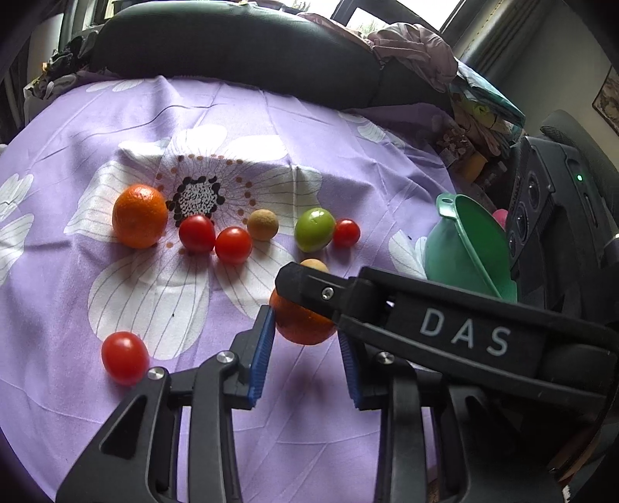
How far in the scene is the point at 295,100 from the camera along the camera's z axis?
1.375 ft

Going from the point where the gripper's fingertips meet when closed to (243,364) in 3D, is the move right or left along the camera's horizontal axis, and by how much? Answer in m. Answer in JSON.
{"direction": "left", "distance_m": 0.024}

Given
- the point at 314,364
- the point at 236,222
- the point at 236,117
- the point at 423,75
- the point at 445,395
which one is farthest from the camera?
the point at 423,75

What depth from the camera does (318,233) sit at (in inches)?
7.60

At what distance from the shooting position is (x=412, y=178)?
1.219 ft

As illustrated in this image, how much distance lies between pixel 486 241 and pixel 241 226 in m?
0.34

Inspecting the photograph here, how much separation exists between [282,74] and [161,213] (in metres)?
0.47

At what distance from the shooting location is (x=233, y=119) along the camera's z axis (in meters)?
0.28

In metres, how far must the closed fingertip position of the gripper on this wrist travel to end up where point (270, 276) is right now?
0.07

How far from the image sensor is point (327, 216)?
20.0 centimetres

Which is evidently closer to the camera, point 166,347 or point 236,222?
point 166,347

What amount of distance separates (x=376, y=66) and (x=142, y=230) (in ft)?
2.10

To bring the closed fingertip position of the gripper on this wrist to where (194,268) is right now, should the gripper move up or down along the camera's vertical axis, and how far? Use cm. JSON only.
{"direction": "up", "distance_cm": 2.4}

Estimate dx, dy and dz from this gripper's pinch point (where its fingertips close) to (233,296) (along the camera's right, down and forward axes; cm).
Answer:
(-5.4, -0.4, 3.2)

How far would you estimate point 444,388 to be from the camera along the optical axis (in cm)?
6.2

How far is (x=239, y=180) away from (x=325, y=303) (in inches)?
6.11

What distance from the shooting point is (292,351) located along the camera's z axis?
153mm

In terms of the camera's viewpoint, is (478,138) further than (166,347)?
Yes

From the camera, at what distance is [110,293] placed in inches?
4.67

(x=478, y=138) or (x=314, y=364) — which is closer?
(x=314, y=364)

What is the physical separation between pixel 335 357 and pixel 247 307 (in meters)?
0.07

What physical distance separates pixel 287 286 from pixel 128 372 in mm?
102

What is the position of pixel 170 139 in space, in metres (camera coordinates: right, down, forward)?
(-0.140, -0.115, 0.189)

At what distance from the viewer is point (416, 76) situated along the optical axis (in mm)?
484

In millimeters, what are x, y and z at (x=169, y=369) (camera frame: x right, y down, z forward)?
(-85, 70, 113)

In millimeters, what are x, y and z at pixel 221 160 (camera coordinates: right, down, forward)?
(-81, -85, 195)

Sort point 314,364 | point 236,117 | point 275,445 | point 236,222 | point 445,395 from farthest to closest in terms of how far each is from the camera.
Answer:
point 236,117 > point 236,222 > point 314,364 > point 275,445 > point 445,395
